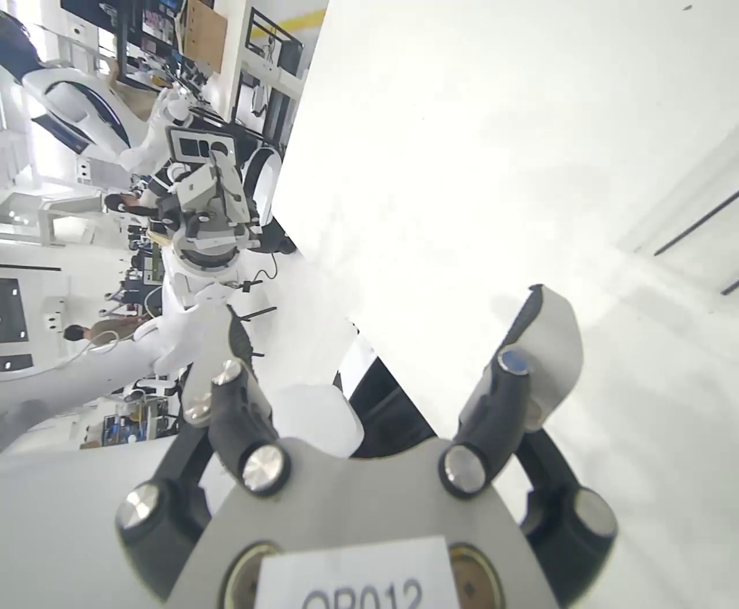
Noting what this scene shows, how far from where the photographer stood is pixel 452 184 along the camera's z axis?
27.4 centimetres

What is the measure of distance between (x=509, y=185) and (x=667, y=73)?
4.09 inches

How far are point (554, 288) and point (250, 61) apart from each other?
5.273ft

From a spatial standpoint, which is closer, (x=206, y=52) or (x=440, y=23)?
(x=440, y=23)

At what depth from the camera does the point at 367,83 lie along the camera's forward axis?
382 millimetres

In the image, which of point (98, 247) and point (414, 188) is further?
point (98, 247)

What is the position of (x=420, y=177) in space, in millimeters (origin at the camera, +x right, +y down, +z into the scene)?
(54, -133, 306)

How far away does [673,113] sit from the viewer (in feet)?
0.529

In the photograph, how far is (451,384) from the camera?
0.259 meters

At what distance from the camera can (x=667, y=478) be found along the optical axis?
0.501ft

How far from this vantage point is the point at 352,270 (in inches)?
15.35

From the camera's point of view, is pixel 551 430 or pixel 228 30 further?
pixel 228 30

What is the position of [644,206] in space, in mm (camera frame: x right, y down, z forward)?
(174, -54, 169)

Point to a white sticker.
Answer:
(351, 571)

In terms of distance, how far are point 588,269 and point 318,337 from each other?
1723mm

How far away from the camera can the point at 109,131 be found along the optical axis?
3.787 ft

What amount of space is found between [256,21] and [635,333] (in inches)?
105.37

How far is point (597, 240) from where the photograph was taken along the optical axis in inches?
7.29
